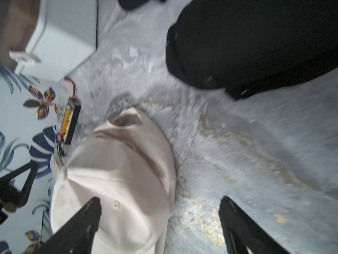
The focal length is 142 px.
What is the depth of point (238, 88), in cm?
16.2
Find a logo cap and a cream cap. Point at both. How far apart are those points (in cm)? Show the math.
Logo cap: at (260, 43), depth ≈ 11.8 cm
Cream cap: at (117, 164), depth ≈ 19.1 cm
Gap across the image ≈ 18.0 cm
Depth gap = 19.1 − 11.8 = 7.3 cm
Distance = √(gap across the image² + depth gap²) = √(18.0² + 7.3²) = 19.4 cm
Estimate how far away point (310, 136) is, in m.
0.138
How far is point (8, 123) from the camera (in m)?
0.516
